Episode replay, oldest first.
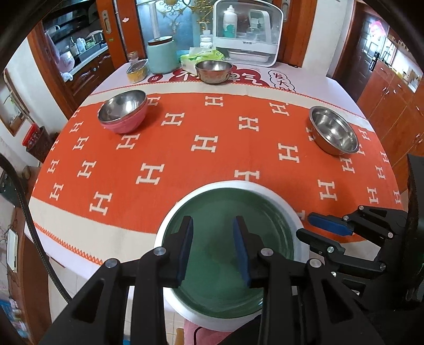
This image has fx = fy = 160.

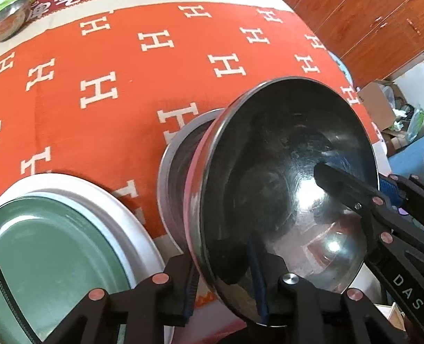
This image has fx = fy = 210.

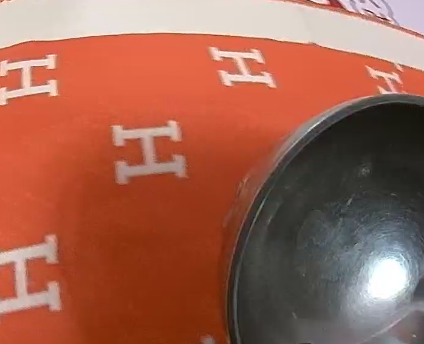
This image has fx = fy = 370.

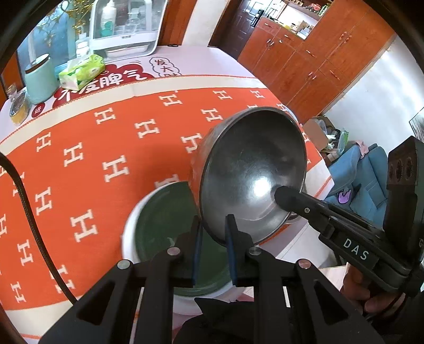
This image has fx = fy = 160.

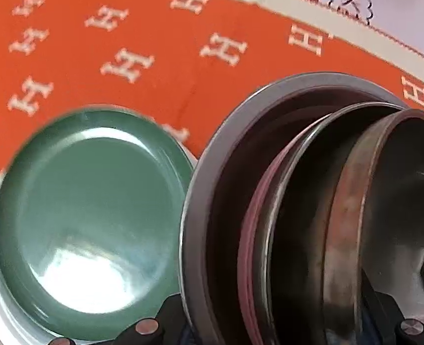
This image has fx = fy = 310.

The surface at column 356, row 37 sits 39.6 cm from the camera.
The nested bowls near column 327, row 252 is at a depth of 6.8 cm.
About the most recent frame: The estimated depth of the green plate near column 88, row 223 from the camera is 22.9 cm.
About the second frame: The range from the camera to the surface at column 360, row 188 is 10.4 cm.
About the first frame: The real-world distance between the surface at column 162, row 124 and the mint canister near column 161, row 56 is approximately 31.2 cm.
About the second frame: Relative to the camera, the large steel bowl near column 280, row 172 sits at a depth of 13.5 cm.
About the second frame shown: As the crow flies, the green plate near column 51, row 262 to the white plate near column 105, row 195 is 8.4 cm.
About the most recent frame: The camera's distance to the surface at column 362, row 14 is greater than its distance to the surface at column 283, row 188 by 36.1 cm.
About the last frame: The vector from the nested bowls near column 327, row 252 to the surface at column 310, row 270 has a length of 0.6 cm.
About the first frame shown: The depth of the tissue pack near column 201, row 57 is 42.8 cm.
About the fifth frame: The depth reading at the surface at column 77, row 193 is 23.4 cm.
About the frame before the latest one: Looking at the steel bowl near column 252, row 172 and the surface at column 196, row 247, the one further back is the steel bowl near column 252, row 172.
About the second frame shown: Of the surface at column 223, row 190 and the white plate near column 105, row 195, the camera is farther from the white plate near column 105, row 195.
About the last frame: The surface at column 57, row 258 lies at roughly 21.6 cm from the camera.
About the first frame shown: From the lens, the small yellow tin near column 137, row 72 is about 43.5 cm away.
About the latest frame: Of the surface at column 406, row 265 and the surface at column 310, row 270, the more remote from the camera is the surface at column 406, row 265.
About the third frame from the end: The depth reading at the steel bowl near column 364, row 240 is 13.4 cm.
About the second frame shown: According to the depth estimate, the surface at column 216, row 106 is 24.9 cm from the camera.
